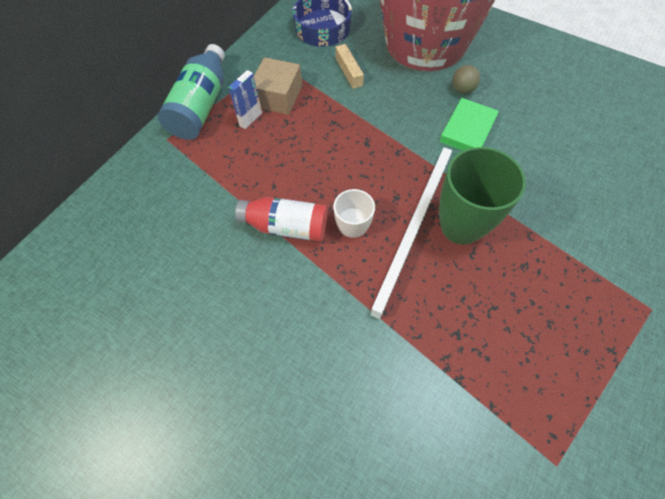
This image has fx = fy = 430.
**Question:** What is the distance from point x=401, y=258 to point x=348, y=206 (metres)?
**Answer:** 0.107

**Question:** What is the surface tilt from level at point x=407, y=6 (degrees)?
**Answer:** 82

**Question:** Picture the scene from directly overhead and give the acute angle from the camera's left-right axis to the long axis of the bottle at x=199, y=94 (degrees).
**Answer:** 77

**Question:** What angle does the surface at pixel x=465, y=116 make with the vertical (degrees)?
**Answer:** 90

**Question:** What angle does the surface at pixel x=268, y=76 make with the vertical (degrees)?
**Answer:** 90

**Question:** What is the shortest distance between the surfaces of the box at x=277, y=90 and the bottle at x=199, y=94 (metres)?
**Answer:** 0.053

